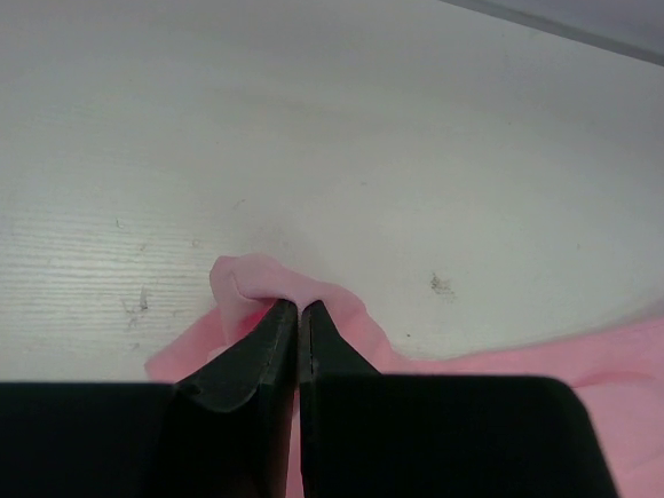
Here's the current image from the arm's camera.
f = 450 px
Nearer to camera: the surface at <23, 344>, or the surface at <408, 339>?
The surface at <23, 344>.

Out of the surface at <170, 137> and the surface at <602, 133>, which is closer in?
The surface at <170, 137>.

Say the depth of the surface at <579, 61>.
44 centimeters.

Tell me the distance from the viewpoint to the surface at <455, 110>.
37 centimeters.

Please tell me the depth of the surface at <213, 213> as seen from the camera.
27 centimeters.

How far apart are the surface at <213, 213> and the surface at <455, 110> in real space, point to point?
21 centimeters.

